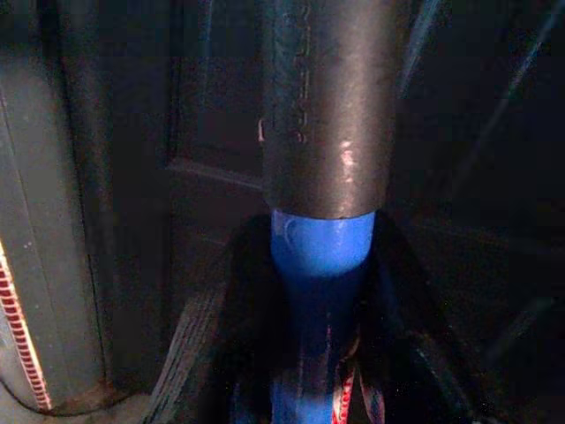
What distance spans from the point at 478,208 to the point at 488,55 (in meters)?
0.168

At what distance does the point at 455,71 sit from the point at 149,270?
1.534 feet

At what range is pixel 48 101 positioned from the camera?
396mm

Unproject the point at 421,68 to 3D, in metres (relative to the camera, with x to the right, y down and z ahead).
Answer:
(0.127, -0.129, 0.333)

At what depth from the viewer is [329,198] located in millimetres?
61

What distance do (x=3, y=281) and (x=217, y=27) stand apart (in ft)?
1.558

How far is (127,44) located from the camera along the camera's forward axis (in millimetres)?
353

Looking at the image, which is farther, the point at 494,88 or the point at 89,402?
the point at 89,402

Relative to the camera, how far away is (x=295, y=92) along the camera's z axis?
0.191 ft

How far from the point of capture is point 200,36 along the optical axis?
34.2 cm

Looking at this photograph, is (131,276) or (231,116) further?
(131,276)

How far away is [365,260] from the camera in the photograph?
7.0 centimetres

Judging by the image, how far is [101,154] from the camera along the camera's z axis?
16.79 inches

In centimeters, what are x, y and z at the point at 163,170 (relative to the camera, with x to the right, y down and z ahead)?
(-14.5, -4.4, 43.0)

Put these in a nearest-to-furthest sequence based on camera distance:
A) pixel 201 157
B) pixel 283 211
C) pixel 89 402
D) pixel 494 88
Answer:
pixel 283 211 → pixel 494 88 → pixel 201 157 → pixel 89 402

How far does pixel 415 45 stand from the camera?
32.2 cm

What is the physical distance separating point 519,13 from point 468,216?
20.8 centimetres

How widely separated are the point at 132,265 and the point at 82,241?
7.7 centimetres

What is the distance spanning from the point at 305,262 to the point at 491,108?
356 millimetres

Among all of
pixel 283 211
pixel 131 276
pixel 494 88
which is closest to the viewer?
pixel 283 211

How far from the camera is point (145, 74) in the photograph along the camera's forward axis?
368 mm

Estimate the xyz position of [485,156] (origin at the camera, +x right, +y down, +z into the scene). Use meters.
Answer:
(0.209, -0.053, 0.372)

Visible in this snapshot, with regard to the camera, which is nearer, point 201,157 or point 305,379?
point 305,379
